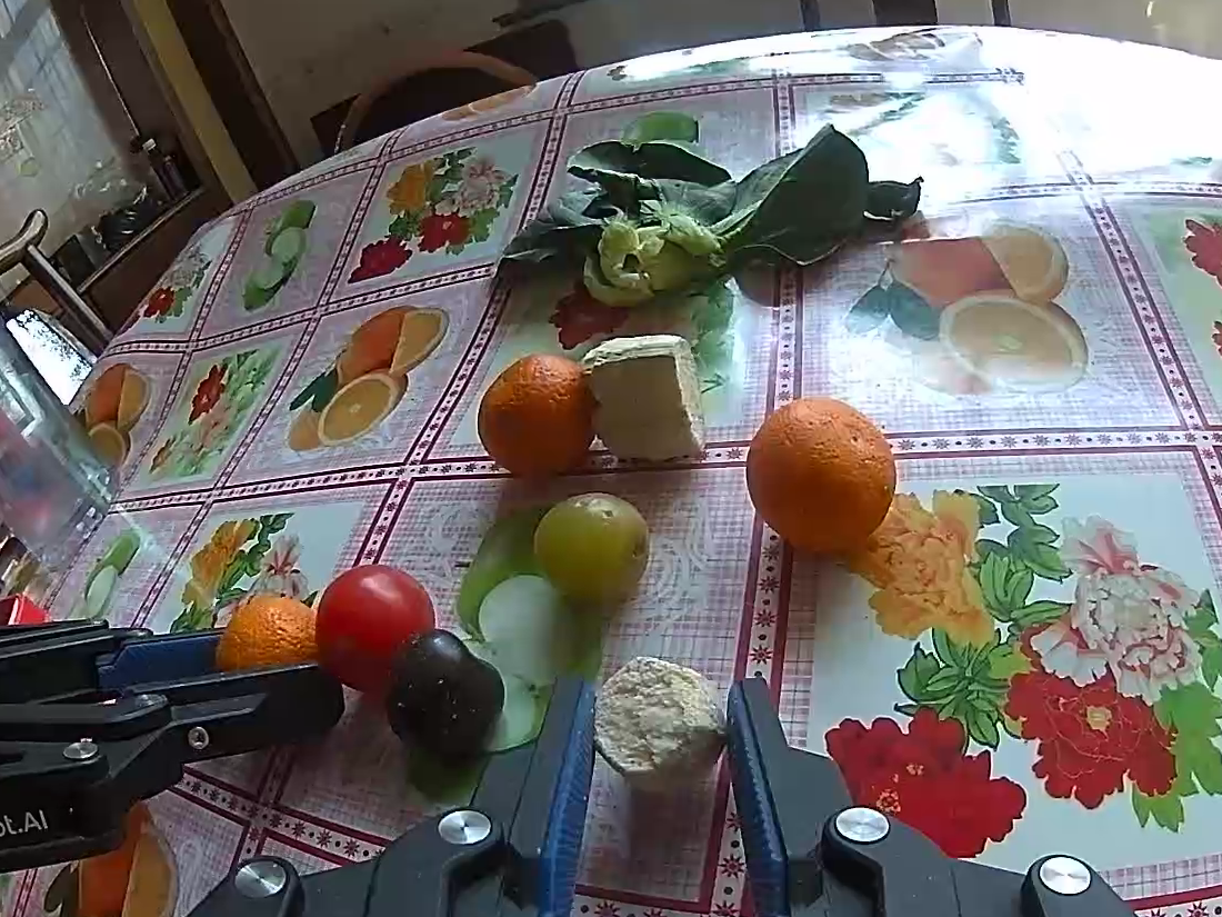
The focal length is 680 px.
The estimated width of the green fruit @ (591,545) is 2.7 centimeters.
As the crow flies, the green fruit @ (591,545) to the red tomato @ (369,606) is 5.6 centimeters.
